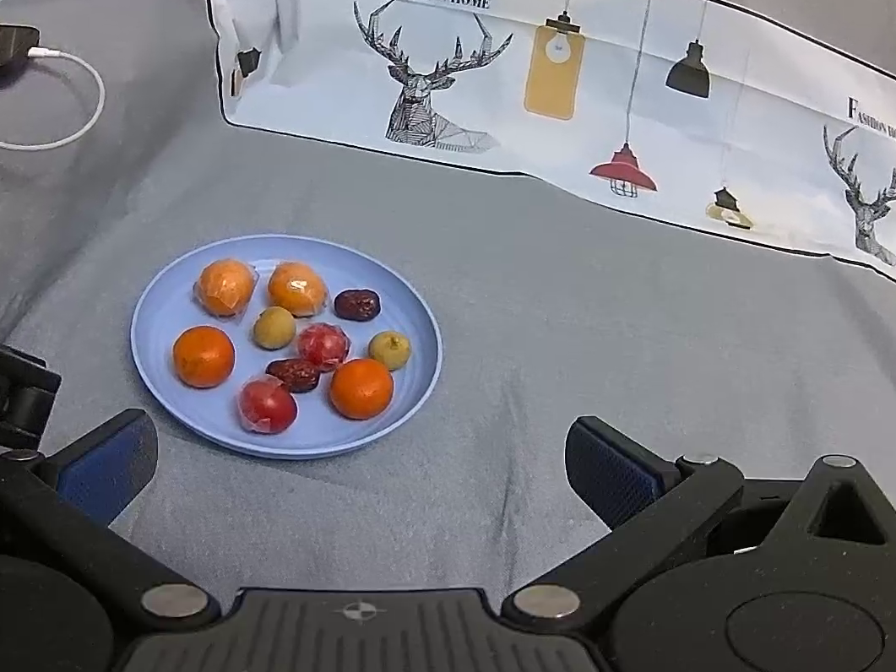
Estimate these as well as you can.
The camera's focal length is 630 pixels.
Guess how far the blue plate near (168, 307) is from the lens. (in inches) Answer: Roughly 16.5 in.
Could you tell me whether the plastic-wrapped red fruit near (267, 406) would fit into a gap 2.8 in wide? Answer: Yes.
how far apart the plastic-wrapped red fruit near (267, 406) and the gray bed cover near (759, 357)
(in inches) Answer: Roughly 16.1 in.
